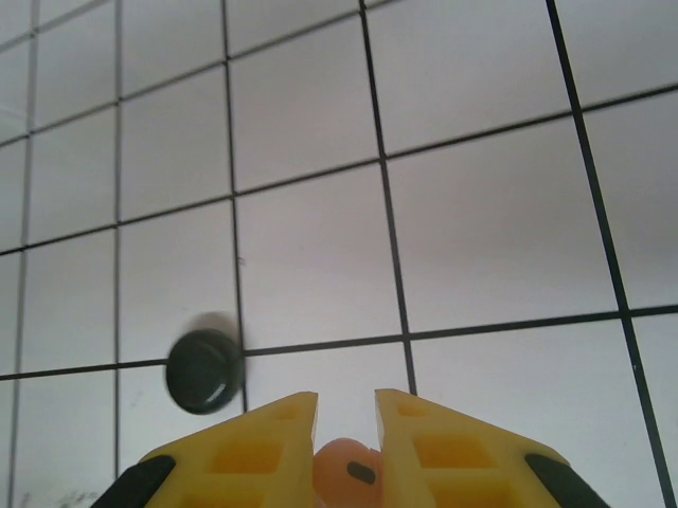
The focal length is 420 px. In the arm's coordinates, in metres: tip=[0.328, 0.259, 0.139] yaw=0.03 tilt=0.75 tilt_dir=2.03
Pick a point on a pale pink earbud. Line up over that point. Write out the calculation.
Pale pink earbud: at (352, 476)
Where the gripper would land: (438, 375)
Offset right in the picture ≈ 0.004 m
Offset up in the picture ≈ -0.011 m
Picture right, in the arm's axes = (cos(yaw), sin(yaw)) = (cos(0.03), sin(0.03)) = (1.000, 0.030)
Picture up, in the arm's axes = (-sin(yaw), cos(yaw)) = (-0.030, 1.000)
Move = offset right × picture right + offset up × picture up = 0.004 × (1.000, 0.030) + (-0.011) × (-0.030, 1.000) = (0.004, -0.011) m
New position = tip + move = (0.328, 0.259) + (0.004, -0.011) = (0.332, 0.248) m
Length of the move = √(0.004² + (-0.011)²) = 0.012 m
Already lined up (within 0.02 m)? 0.012 < 0.02, so yes
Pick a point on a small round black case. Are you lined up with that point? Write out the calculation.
Small round black case: at (204, 370)
Where the gripper would land: (438, 375)
Offset right in the picture ≈ -0.129 m
Offset up in the picture ≈ 0.002 m
Picture right, in the arm's axes = (cos(yaw), sin(yaw)) = (cos(0.03), sin(0.03)) = (1.000, 0.030)
Picture up, in the arm's axes = (-sin(yaw), cos(yaw)) = (-0.030, 1.000)
Move = offset right × picture right + offset up × picture up = -0.129 × (1.000, 0.030) + 0.002 × (-0.030, 1.000) = (-0.129, -0.002) m
New position = tip + move = (0.328, 0.259) + (-0.129, -0.002) = (0.199, 0.257) m
Length of the move = √((-0.129)² + (-0.002)²) = 0.129 m
Lined up (within 0.02 m)? 0.129 ≥ 0.02, so no
